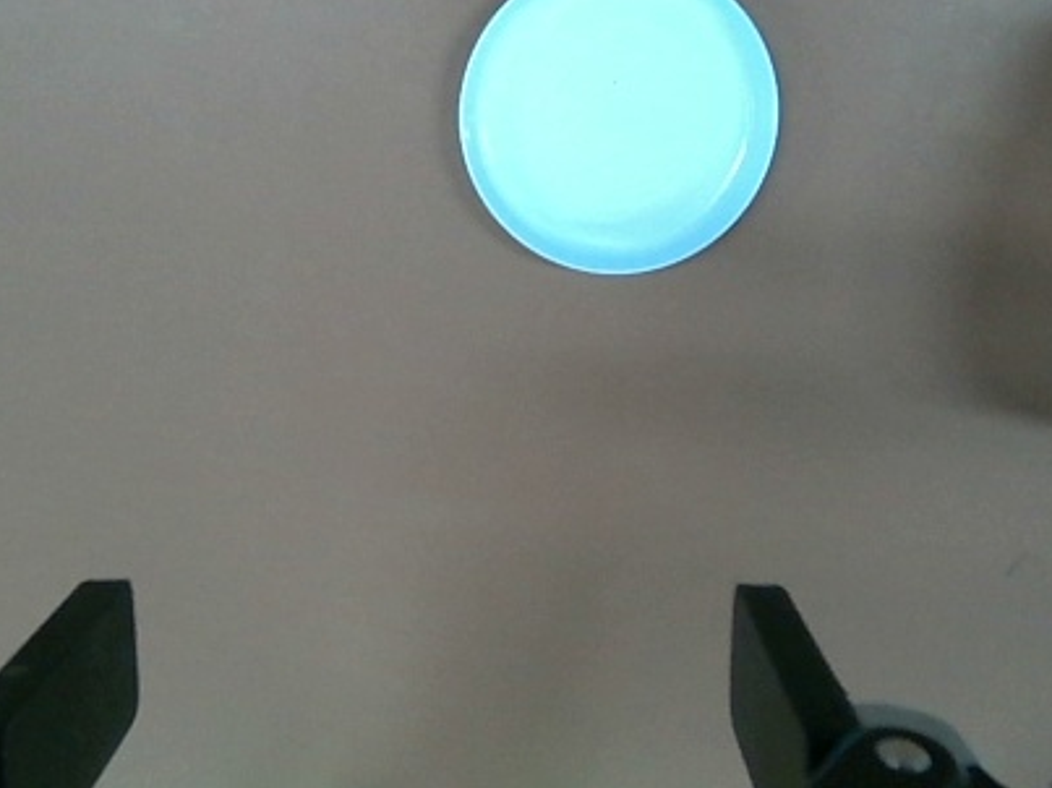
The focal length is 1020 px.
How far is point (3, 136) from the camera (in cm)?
61.2
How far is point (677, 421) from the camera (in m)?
0.64
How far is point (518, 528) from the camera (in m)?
0.65
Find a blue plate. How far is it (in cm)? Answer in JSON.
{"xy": [619, 97], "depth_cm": 60.0}
